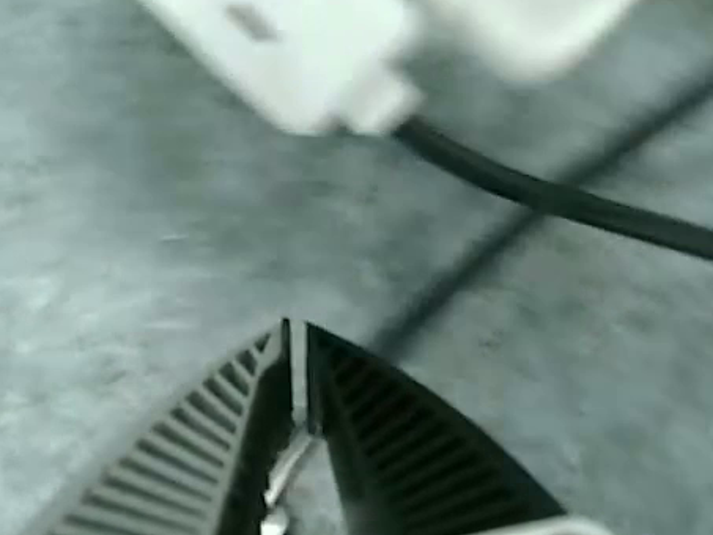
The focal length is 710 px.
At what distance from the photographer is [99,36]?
121 millimetres

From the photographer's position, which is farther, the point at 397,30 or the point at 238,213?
the point at 238,213

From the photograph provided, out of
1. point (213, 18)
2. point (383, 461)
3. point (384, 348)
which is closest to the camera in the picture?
point (383, 461)

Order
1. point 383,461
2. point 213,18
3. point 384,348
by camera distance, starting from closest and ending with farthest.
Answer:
1. point 383,461
2. point 213,18
3. point 384,348

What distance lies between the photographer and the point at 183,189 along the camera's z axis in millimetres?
131

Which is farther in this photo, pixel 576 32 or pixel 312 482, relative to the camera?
pixel 312 482

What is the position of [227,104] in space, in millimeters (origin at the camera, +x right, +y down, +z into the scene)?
(-23, -28, 123)

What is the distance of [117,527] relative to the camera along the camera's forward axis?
8.2cm

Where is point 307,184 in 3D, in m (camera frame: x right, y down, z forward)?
(-0.009, -0.015, 0.128)

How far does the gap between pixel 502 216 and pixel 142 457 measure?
0.071 metres

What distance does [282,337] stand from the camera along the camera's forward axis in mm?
118

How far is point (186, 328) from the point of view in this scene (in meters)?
0.142

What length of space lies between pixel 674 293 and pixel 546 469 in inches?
1.75

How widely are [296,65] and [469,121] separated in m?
0.031

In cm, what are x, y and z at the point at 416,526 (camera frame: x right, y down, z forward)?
(0.7, 2.9, 8.3)

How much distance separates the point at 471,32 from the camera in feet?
0.376

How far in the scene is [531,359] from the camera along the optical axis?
0.449 ft

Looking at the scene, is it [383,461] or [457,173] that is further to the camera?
[457,173]

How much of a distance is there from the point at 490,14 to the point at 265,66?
0.038m

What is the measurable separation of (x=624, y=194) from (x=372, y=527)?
0.073 m

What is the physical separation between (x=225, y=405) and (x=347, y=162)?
0.048 meters

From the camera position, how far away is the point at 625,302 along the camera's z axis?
13.1cm

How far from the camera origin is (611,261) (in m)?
0.128
